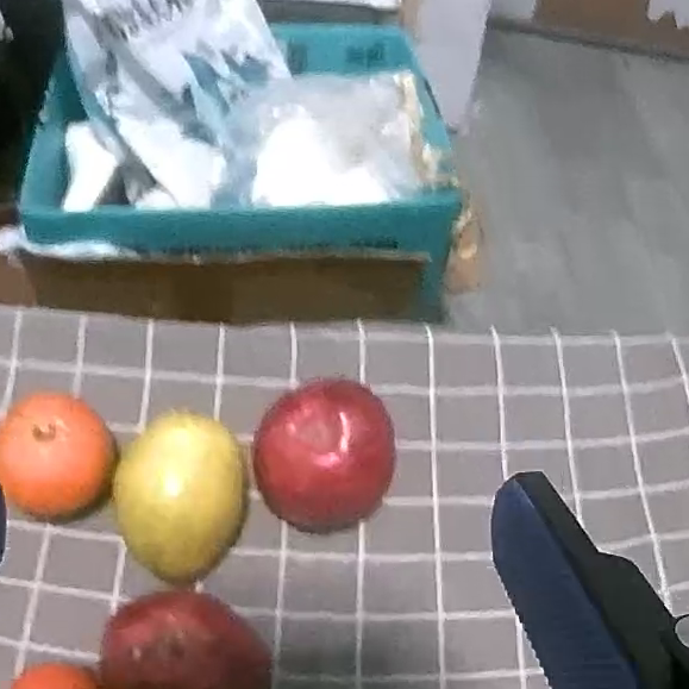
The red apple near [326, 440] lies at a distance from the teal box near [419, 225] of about 10.9 in.
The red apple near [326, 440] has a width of 2.6 in.
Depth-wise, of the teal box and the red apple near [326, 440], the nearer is the red apple.
